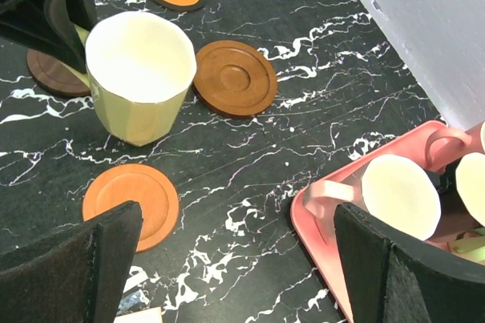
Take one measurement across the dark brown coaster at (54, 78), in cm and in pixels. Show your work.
Physical size ≈ 6.8 cm
Edge pixels: (27, 53), (75, 96)
Apparent size = √((75 − 27)² + (96 − 53)²) = 64 px
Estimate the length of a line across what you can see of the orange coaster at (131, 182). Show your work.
Physical size ≈ 8.9 cm
Edge pixels: (94, 180), (173, 226)
Apparent size = √((173 − 94)² + (226 − 180)²) = 91 px
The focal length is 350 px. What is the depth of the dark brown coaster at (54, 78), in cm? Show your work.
Distance = focal length × physical size / apparent size = 350 × 6.8 / 64 = 37.2 cm
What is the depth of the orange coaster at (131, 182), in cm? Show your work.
Distance = focal length × physical size / apparent size = 350 × 8.9 / 91 = 34.2 cm
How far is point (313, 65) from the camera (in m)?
0.493
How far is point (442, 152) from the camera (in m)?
0.435
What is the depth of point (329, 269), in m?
0.381
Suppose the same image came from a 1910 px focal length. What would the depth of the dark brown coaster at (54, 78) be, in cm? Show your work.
Distance = focal length × physical size / apparent size = 1910 × 6.8 / 64 = 202.9 cm
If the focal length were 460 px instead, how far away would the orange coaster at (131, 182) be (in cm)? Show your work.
Distance = focal length × physical size / apparent size = 460 × 8.9 / 91 = 45.0 cm
